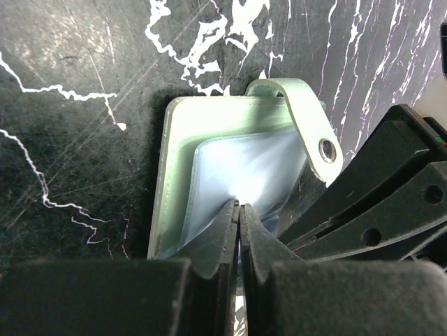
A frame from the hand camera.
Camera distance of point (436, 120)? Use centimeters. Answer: ~13.9 cm
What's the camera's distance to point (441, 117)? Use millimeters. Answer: ~136 mm
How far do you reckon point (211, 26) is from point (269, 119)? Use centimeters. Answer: ~5.6 cm
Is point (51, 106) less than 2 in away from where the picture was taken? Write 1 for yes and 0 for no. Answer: 0
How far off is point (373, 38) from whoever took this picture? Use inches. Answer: ~7.7 in
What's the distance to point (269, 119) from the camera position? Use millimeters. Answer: ~139 mm
